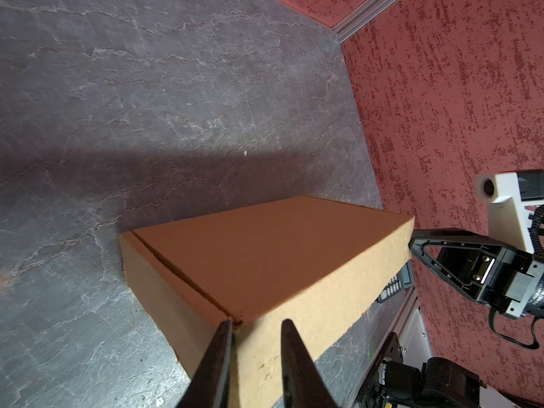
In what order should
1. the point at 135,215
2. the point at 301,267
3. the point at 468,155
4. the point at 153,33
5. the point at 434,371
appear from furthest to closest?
the point at 468,155, the point at 434,371, the point at 153,33, the point at 135,215, the point at 301,267

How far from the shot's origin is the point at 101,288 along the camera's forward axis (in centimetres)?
19.4

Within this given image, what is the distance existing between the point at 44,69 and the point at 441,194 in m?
0.79

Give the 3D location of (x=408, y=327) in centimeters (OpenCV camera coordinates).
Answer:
(36.3, 31.0, 64.6)

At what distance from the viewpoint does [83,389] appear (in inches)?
6.92

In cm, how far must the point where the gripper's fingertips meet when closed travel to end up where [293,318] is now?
2.7

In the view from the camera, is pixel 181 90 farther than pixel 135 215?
Yes

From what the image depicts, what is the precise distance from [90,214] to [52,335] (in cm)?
9.2

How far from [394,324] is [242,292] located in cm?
62.9

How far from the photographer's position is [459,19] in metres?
0.54

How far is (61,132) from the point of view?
0.19m

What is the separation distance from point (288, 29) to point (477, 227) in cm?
62.4

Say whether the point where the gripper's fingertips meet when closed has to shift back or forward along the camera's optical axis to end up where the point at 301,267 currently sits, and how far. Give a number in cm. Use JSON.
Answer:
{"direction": "forward", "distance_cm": 4.7}

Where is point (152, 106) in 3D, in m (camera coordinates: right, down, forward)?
(-0.137, -0.105, 0.253)

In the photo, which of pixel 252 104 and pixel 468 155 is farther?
pixel 468 155

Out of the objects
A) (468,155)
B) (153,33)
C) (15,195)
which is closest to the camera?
(15,195)

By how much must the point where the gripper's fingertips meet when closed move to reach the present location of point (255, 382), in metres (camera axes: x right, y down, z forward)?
(0.000, 0.022, 0.006)

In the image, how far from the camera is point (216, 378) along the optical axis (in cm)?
6.5

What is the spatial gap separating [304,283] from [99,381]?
7.89 inches

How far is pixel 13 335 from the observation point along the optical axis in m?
0.15

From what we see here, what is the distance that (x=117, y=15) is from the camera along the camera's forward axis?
24.0 cm

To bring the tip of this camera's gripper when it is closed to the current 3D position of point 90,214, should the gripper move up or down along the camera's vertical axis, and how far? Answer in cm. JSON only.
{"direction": "up", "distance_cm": 4.1}

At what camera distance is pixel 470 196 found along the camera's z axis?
595 millimetres

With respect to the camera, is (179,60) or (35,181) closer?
(35,181)

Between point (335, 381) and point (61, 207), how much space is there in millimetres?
455

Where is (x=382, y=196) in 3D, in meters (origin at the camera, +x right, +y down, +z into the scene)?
(0.335, -0.021, 0.732)

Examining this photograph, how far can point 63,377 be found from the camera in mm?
169
